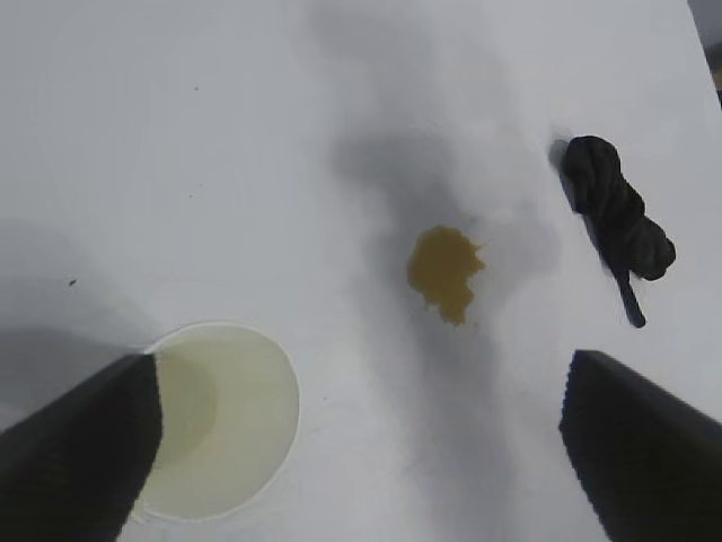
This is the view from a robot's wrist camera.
Does the point at 98,379 lie farther from the camera than the point at 419,50? Answer yes or no.
No.
How far off is the point at 60,281 from the point at 307,162 in metres?
0.141 metres or so.
I need the depth offset of the point at 399,390 relative to the point at 25,58, please. (Unit: metres)
0.073 metres.
What's the as-the-crow-flies distance from the point at 98,379 to the point at 419,50 in metres?
Roughly 0.335 metres.
For this image, determine the depth of the point at 700,290. (Unit: metres)
The camera is 0.507 metres from the point at 700,290.
Guess how far the point at 307,162 is from the lens. (Unit: metres)
0.331 metres, roughly.
